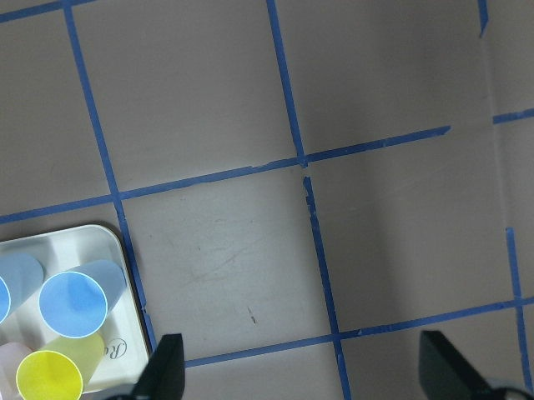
Q1. How would the gripper need to translate, in its own coordinates, for its tips to touch the IKEA cup at pixel (x=56, y=372)? No need to be exact.
A1. left by 0.26m / down by 0.17m / forward by 0.26m

Q2. How much reach is still needed along the approach axis to get level with the tray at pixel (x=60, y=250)? No need to be exact.
A2. 0.33m

Q3. What's the sideways correction so the jaws line up with the tray? No need to be exact.
A3. left by 0.28m

